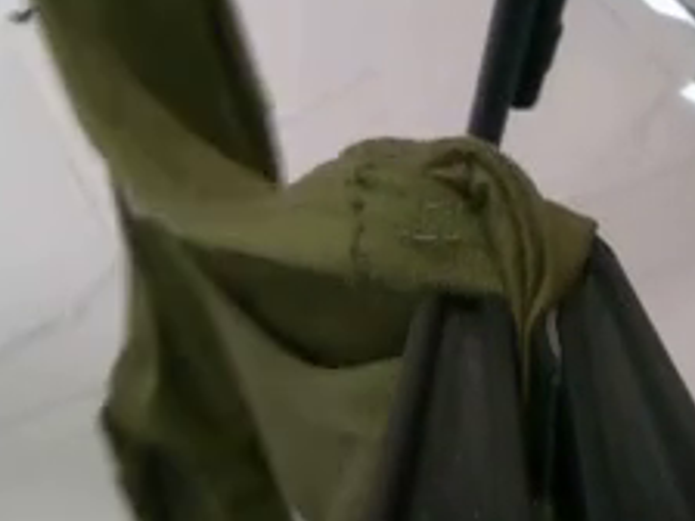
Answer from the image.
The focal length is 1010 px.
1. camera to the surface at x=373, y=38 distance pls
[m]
1.375 m.
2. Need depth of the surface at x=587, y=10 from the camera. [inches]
57.1 in.
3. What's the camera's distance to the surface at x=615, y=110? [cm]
131.8 cm.
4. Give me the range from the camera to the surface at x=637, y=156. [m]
1.271 m.
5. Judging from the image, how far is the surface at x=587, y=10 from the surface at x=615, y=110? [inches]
8.4 in.
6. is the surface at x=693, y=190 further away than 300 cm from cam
No.
